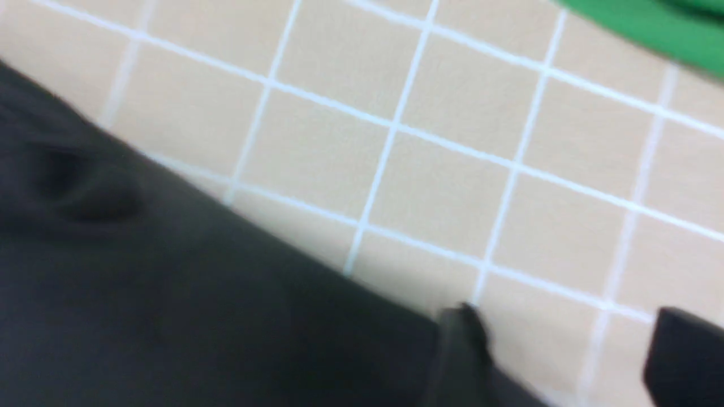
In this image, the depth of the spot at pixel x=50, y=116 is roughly 16.2 centimetres.
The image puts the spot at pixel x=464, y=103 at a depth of 17.9 centimetres.
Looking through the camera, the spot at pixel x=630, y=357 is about 18.0 centimetres away.
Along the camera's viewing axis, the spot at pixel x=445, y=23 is 18.1 centimetres out.
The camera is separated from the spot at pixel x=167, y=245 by 16.0 centimetres.
